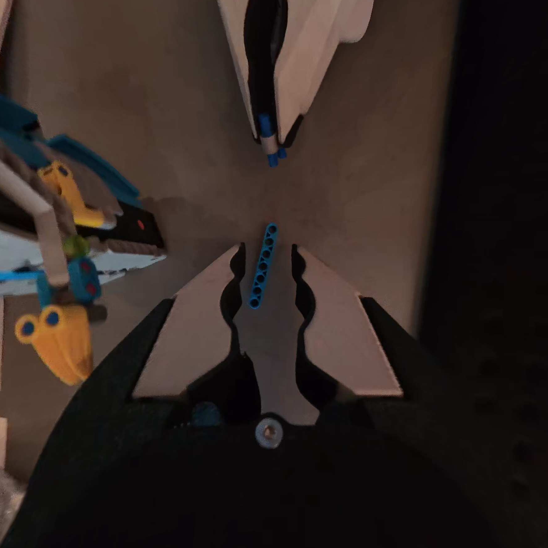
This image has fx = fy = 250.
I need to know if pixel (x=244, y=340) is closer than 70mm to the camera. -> Nope
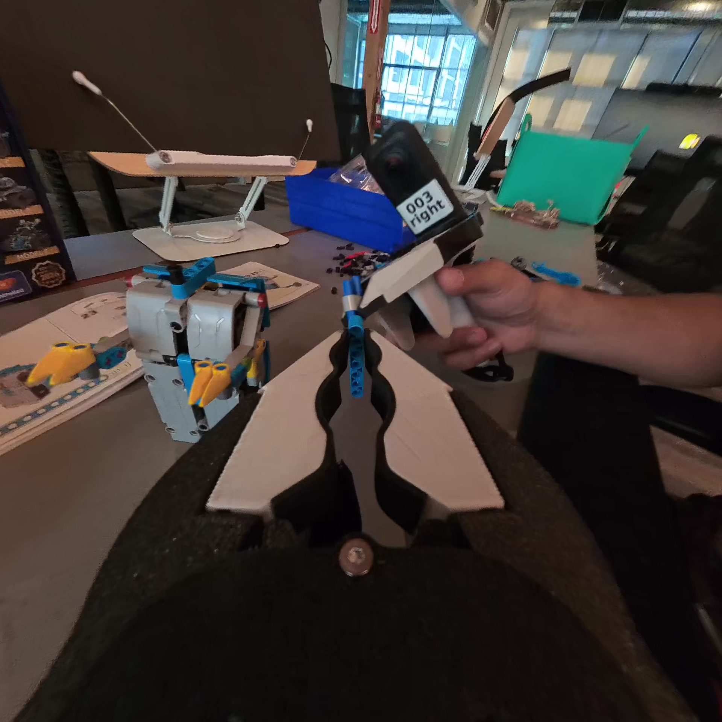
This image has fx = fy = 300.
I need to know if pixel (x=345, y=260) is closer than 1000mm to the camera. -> Yep
